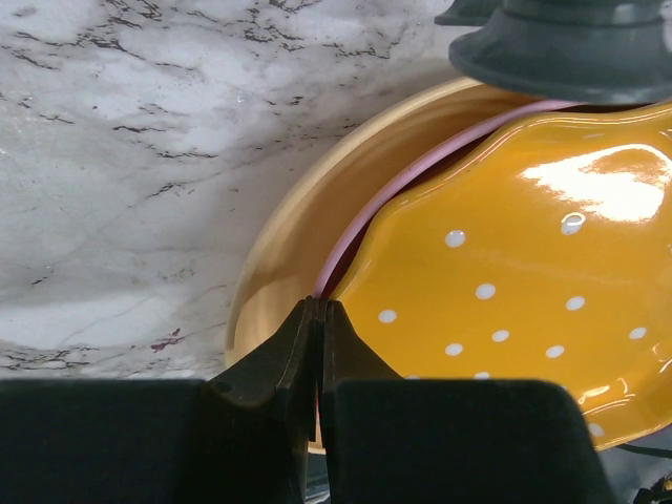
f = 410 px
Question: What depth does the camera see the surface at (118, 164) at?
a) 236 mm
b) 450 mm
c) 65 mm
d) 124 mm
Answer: d

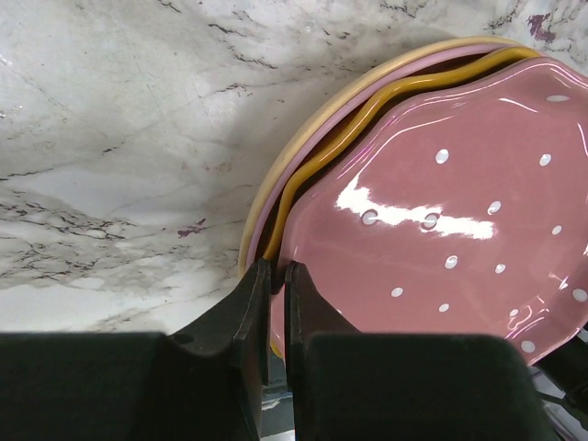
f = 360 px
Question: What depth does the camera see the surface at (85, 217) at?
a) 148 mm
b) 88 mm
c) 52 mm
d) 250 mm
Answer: a

